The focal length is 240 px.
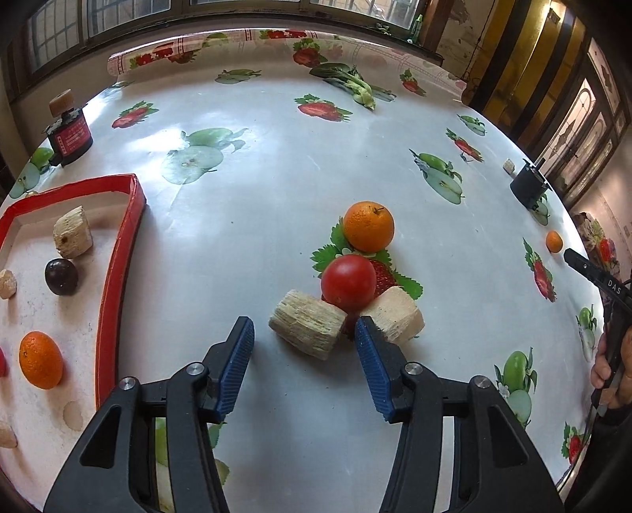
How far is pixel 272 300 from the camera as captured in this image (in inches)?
5.52

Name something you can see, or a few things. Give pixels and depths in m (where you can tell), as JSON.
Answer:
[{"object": "red tomato", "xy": [348, 282], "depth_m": 0.125}, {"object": "orange", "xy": [368, 225], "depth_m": 0.148}, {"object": "red-rimmed tray", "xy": [117, 268], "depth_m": 0.110}, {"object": "red label", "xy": [69, 133]}, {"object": "dark plum", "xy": [61, 276]}]

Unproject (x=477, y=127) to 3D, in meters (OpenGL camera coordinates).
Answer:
(0.417, 0.316, -0.408)

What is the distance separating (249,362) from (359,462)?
8.5 cm

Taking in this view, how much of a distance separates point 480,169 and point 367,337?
0.362m

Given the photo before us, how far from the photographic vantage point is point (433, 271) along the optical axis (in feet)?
0.558

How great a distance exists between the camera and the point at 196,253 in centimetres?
14.8

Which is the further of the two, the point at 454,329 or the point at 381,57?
the point at 381,57

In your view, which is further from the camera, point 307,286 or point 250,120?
point 250,120

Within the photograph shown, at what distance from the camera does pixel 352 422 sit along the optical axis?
10.9cm

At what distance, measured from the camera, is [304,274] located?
0.152 m

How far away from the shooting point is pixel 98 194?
0.459 ft

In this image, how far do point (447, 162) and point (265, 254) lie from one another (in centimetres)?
28.0

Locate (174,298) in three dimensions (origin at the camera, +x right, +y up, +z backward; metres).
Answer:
(-0.077, -0.024, -0.130)

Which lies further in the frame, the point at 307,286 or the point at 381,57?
the point at 381,57

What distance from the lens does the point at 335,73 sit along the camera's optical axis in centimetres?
35.1

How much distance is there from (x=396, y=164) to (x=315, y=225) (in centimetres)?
13.5

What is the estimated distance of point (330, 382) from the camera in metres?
0.120
